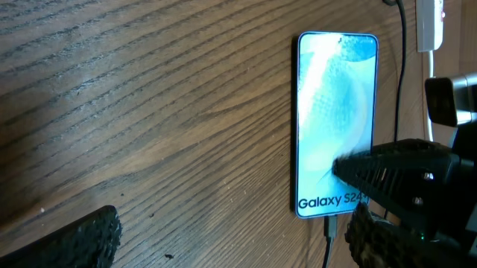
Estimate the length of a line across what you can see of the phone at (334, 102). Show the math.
Actual span: about 16.0 cm
Edge pixels: (329, 214), (338, 33)
Span in pixels = sqrt((338 - 329)^2 + (214 - 33)^2) = 181 px
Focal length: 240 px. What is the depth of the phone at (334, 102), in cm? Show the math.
Distance = focal length * actual span / span in pixels = 240 * 16.0 / 181 = 21.2 cm
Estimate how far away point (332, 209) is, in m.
0.22
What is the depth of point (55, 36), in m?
0.10
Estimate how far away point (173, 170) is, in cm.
13.8
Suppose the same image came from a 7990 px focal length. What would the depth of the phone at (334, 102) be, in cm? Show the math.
Distance = focal length * actual span / span in pixels = 7990 * 16.0 / 181 = 706.3 cm
